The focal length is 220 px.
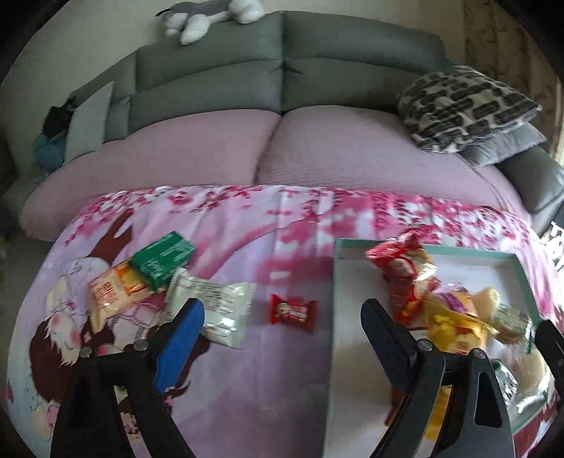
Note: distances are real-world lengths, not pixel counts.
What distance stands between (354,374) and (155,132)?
88.4 cm

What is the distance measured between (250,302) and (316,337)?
7.0cm

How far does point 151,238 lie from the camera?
254 millimetres

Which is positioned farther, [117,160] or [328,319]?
[117,160]

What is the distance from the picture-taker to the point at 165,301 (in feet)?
0.632

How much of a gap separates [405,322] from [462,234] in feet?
0.612

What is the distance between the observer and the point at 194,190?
0.328 meters

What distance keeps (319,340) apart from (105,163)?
79.6 cm

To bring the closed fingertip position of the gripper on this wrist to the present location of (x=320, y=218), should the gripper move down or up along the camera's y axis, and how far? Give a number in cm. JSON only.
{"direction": "up", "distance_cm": 6.5}

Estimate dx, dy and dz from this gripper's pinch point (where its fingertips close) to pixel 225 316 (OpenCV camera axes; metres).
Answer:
(-0.049, 0.031, 0.049)

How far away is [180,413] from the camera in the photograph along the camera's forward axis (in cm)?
12.7

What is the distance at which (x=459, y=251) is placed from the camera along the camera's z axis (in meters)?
0.191

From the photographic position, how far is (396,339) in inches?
2.85

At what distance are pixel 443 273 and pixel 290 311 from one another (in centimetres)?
18.4

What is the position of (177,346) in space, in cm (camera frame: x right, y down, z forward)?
(-4.4, 4.4, 7.7)

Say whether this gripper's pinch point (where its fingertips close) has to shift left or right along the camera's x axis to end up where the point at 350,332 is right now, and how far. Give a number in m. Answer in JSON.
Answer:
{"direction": "right", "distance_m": 0.061}

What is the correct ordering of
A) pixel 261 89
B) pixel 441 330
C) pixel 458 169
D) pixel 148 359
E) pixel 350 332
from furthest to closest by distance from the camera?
pixel 261 89 > pixel 458 169 > pixel 350 332 > pixel 441 330 > pixel 148 359

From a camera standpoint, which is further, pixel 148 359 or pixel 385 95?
pixel 385 95

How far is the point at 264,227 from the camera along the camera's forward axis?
259 mm

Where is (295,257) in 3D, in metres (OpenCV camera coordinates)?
(0.015, 0.016, 0.229)

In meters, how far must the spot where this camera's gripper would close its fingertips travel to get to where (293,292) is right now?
0.075

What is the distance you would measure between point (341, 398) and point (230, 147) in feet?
1.677

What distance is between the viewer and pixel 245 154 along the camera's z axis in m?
0.464

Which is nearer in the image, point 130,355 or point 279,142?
point 130,355

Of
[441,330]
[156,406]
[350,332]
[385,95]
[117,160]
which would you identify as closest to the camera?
[156,406]

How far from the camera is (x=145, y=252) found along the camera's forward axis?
193 millimetres

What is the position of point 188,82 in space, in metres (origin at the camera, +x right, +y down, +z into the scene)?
(-0.399, -0.689, 0.679)
